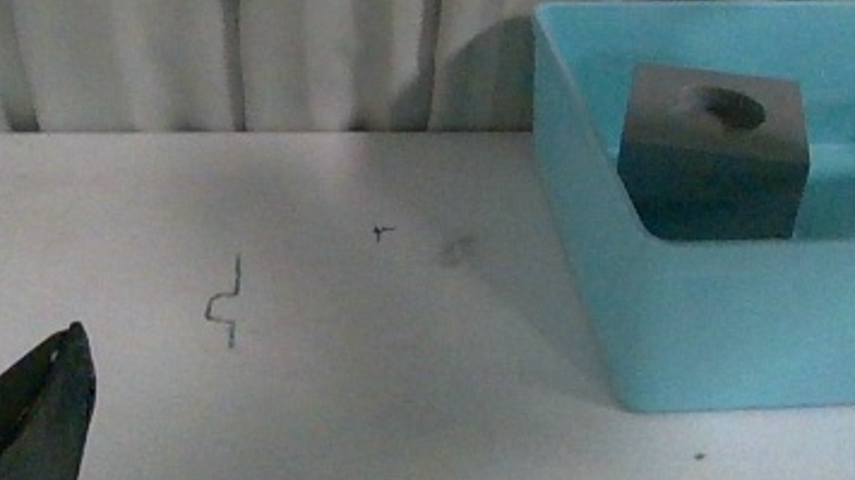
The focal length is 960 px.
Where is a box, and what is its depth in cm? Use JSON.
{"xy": [700, 339], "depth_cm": 40.0}
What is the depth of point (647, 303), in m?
0.393
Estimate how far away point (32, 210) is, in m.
0.555
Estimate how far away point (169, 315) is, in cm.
48.3
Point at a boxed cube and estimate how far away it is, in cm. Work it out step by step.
Position in the image: (716, 142)
Edges: (622, 146), (808, 169)
Span in pixels = sqrt((808 - 622)^2 + (169 - 146)^2) = 187 px
Actual span: about 8.6 cm
Depth = focal length * actual span / span in pixels = 960 * 8.6 / 187 = 44.1 cm
